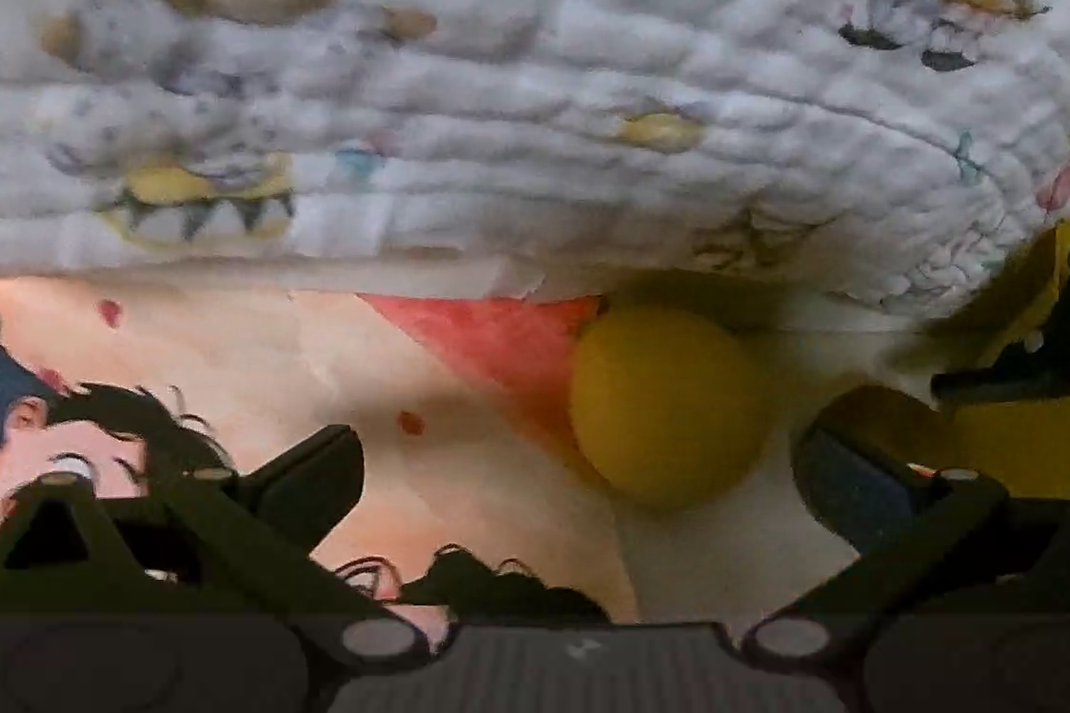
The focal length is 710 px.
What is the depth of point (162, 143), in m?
0.096
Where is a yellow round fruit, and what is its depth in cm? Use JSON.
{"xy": [665, 402], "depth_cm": 18.7}
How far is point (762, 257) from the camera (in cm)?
17.7
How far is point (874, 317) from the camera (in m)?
0.279
